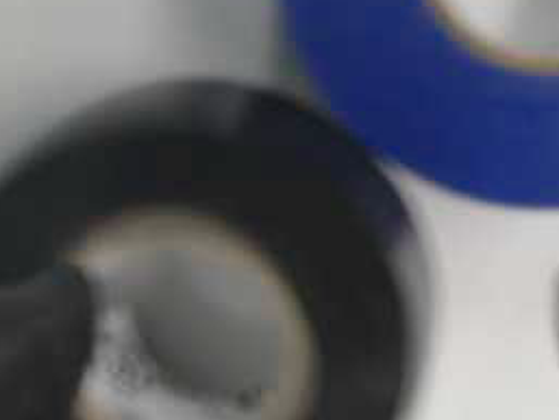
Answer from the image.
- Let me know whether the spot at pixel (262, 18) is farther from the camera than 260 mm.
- no
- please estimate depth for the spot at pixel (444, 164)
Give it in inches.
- It's roughly 7.4 in from the lens.
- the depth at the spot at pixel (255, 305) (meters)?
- Looks like 0.211 m.
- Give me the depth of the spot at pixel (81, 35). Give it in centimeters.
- Roughly 20.7 cm from the viewpoint.
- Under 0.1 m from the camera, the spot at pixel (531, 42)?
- no
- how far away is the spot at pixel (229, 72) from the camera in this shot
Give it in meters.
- About 0.207 m from the camera.
